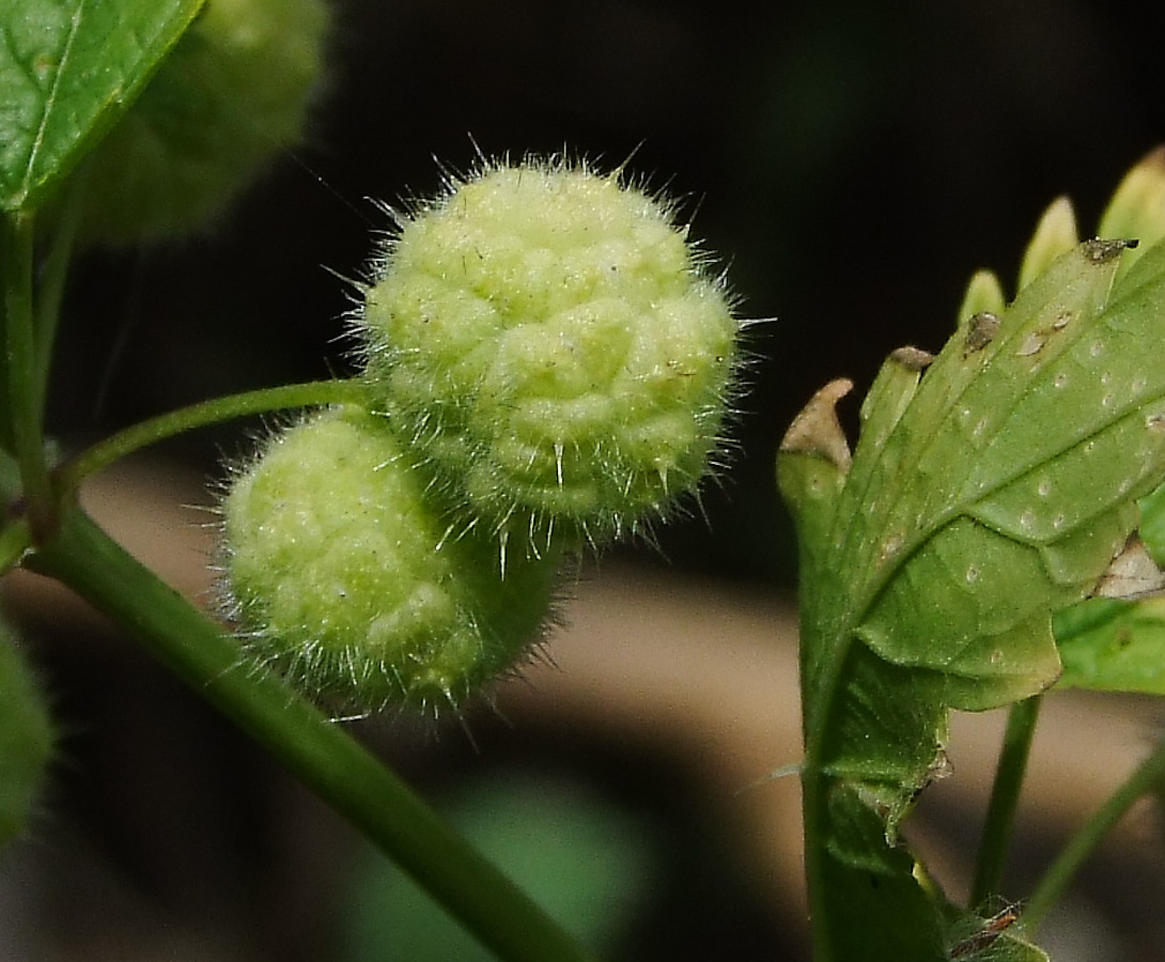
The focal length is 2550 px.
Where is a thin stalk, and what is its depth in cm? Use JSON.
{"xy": [308, 746], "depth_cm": 7.0}
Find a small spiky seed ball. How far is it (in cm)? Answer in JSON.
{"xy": [554, 350], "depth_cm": 6.3}
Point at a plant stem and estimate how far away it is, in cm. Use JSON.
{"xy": [203, 419], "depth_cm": 6.6}
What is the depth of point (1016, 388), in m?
0.065
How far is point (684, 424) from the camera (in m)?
0.064
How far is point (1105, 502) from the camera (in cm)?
6.4
